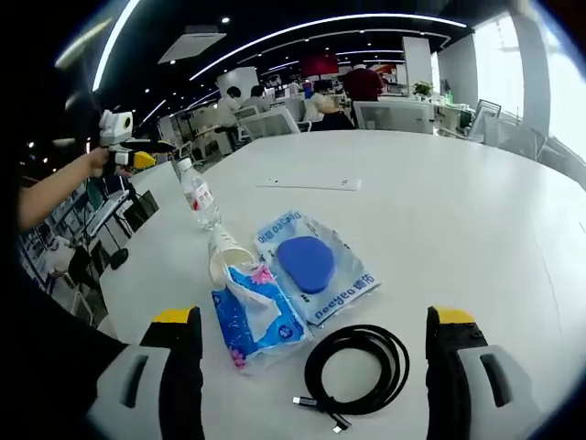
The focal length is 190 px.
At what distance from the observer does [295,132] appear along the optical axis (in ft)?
3.484

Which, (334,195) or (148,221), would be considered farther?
(148,221)

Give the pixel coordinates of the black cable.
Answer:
[357, 371]

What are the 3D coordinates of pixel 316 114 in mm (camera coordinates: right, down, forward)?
(105, -1508, 2356)

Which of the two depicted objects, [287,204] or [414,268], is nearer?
[414,268]

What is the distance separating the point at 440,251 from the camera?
0.277 meters

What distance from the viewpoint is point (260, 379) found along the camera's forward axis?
180 millimetres

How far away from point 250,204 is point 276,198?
0.075 meters

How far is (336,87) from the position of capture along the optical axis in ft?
9.143

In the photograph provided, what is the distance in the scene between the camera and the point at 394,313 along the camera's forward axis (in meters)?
0.223

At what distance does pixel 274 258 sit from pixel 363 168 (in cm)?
40.0

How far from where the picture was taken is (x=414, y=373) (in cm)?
15.2

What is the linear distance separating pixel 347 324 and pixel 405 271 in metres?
0.121

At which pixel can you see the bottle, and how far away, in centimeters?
(200, 194), 37.9 centimeters

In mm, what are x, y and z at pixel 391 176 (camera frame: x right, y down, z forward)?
(230, -133, 495)

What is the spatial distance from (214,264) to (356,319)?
214 millimetres

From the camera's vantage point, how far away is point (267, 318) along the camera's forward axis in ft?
0.580

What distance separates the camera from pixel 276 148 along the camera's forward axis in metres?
0.897

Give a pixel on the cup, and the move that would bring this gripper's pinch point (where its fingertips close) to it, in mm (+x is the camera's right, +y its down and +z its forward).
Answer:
[224,257], offset (-136, -7, 140)

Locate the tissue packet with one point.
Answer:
[256, 312]

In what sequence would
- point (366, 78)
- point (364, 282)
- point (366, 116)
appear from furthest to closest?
point (366, 78) > point (366, 116) > point (364, 282)
